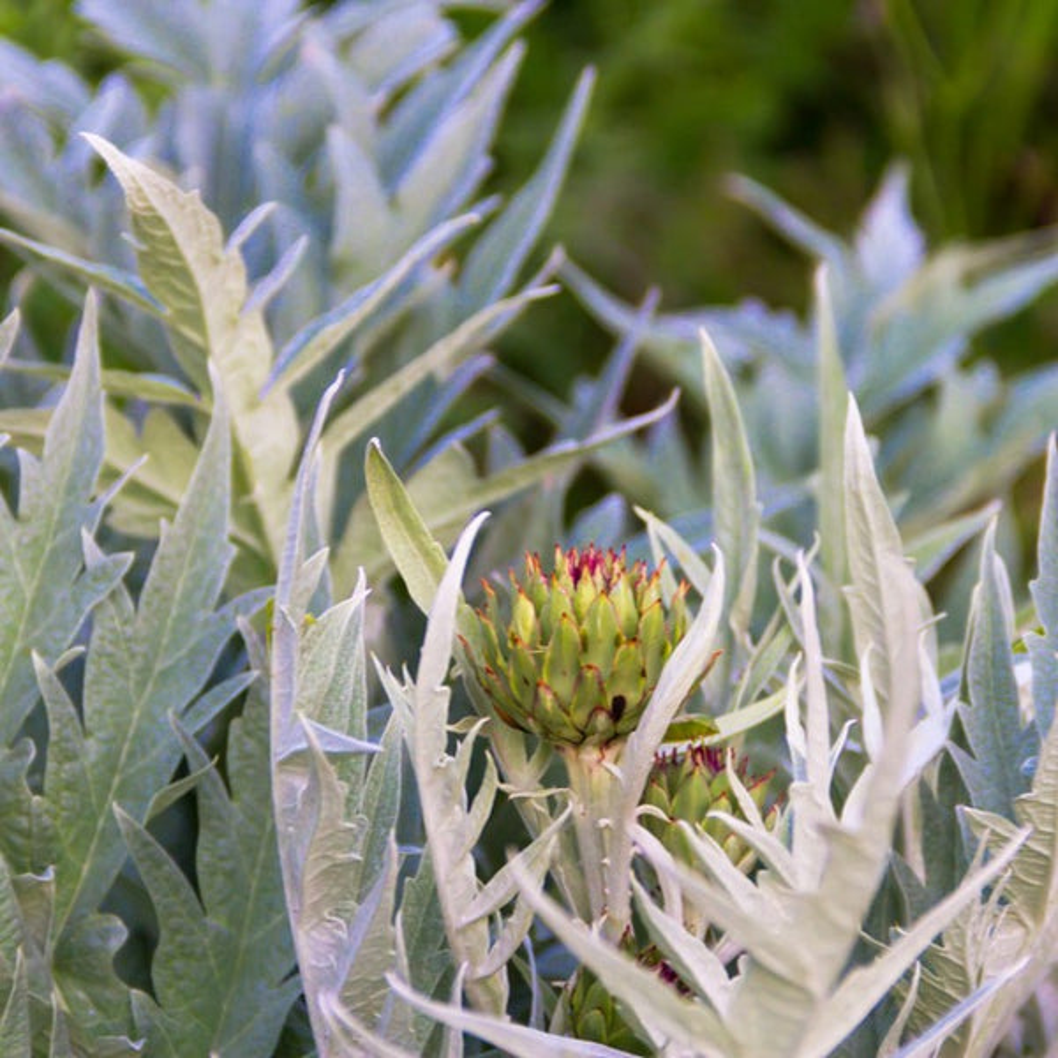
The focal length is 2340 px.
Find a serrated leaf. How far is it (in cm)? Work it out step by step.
Location: (138, 683)
Edges: (57, 919), (223, 404)
Size in the image = √((223 − 57)² + (919 − 404)²) = 541 px
Real size ≈ 15.5 cm
Depth = focal length × real size / size in the image = 2340 × 15.5 / 541 = 67.0 cm
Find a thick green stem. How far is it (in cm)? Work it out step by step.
Location: (595, 822)
Edges: (589, 746), (609, 935)
Size in the image = √((609 − 589)² + (935 − 746)²) = 190 px
Real size ≈ 4.9 cm
Depth = focal length × real size / size in the image = 2340 × 4.9 / 190 = 60.3 cm
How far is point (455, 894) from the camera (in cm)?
58.2
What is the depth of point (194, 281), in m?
0.722
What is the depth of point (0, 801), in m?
0.649
